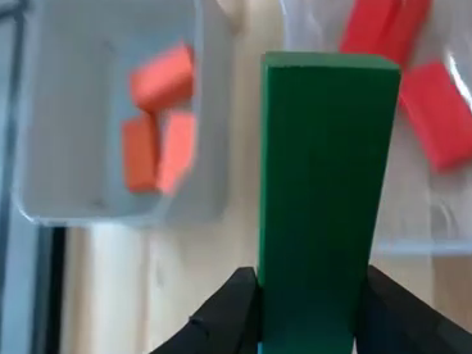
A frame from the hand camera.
which direction in depth does the red block at pixel (449, 131) travel to get to the green bar block at pixel (330, 91): farther from the camera or closer to it?
Closer.
Seen from the camera, does the green bar block at pixel (330, 91) have to move closer or farther to get over to the orange cube at pixel (160, 82)?
Farther.
in this photo, which way does the green bar block at pixel (330, 91) have to slide to end up at the orange cube at pixel (160, 82): right or left?
Left.
The green bar block at pixel (330, 91) doesn't move. Which way, right or left, does the red block at pixel (449, 131) need to travel in the image to reach it?
Left.
